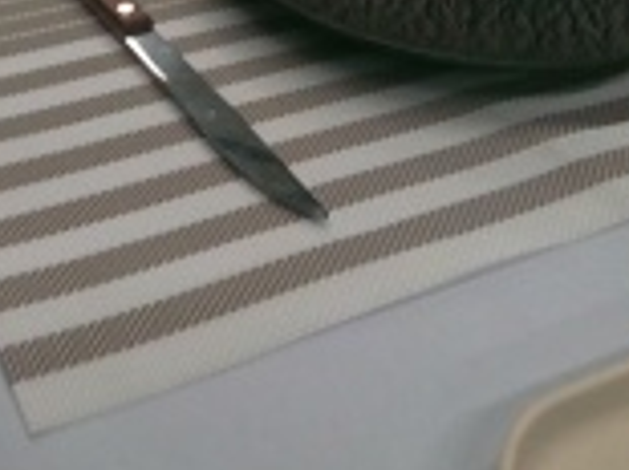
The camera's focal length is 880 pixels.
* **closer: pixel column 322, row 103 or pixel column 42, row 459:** pixel column 42, row 459
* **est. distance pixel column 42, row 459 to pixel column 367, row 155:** 0.143 meters
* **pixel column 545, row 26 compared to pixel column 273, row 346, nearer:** pixel column 273, row 346
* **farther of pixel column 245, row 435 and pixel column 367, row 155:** pixel column 367, row 155
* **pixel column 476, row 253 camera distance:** 0.267 meters
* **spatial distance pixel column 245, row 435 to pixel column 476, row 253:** 0.093 meters
